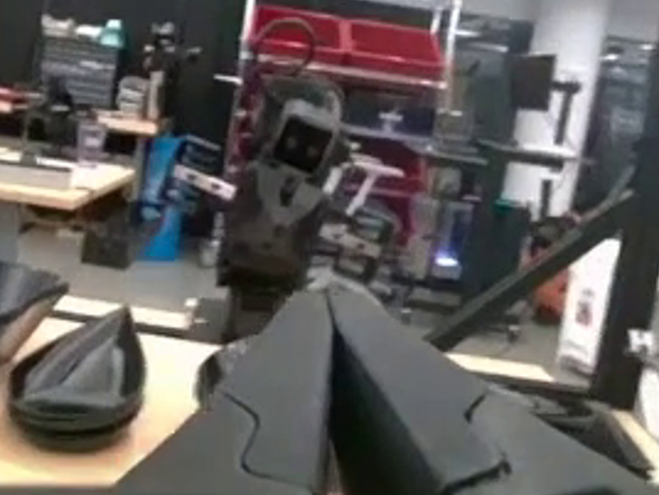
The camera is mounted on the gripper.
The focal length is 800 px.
Distance of the spot at (453, 38) from the lens? Tell me briefly.
The spot at (453, 38) sits about 3.8 m away.
From where the camera is, is the spot at (392, 107) the more distant one compared to the spot at (480, 434)?
yep
Give the depth of the spot at (116, 97) relative to the camera. Tell me briefly.
Its depth is about 3.8 m.
please estimate depth for the spot at (394, 94)
Tell me briefly.
Estimated at 3.9 m.
dist the spot at (286, 13) to the spot at (453, 38)? Tell me briefly.
roughly 0.8 m
